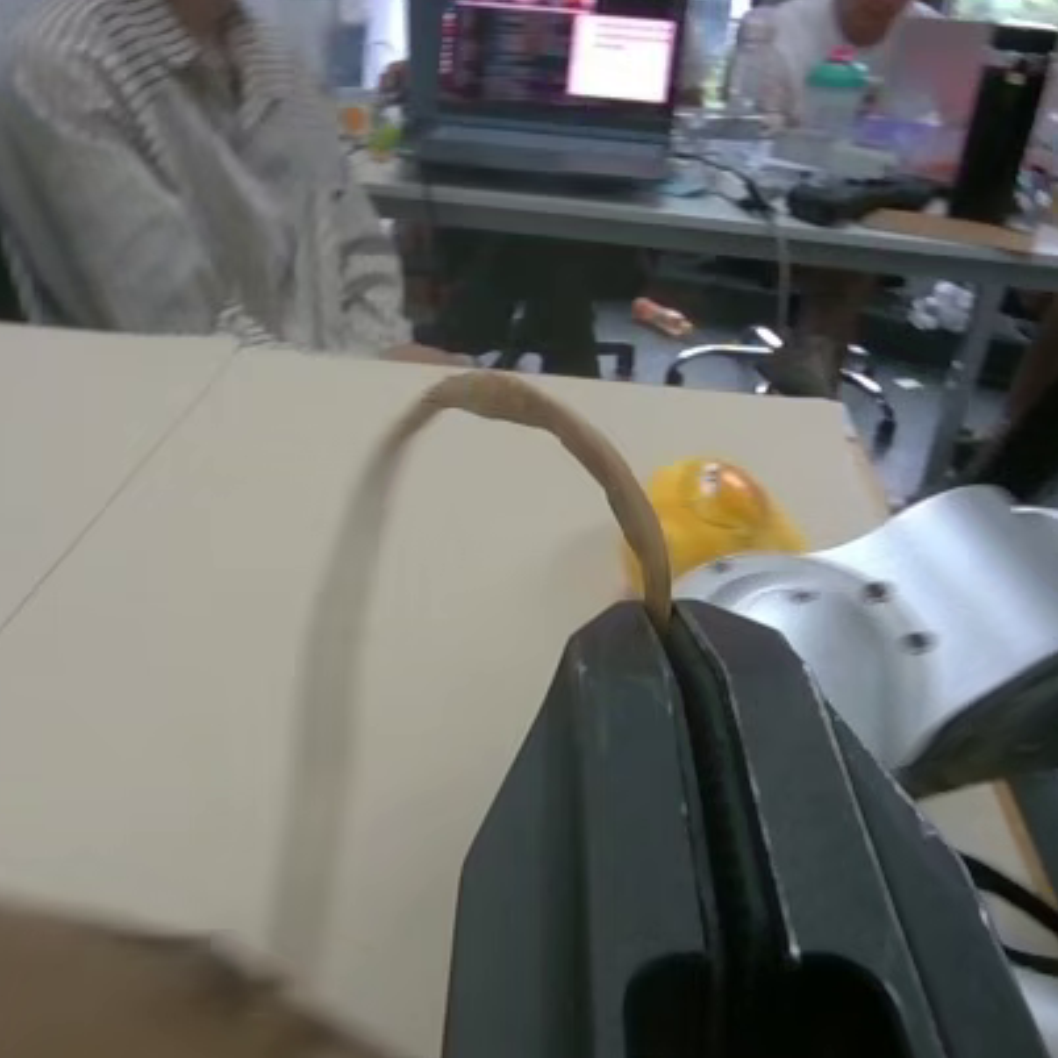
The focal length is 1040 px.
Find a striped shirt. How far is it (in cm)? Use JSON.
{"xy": [175, 196], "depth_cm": 87.4}
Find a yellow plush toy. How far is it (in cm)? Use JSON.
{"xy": [714, 509], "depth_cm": 46.8}
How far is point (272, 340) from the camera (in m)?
0.909
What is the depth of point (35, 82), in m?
0.811
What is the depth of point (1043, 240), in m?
1.078
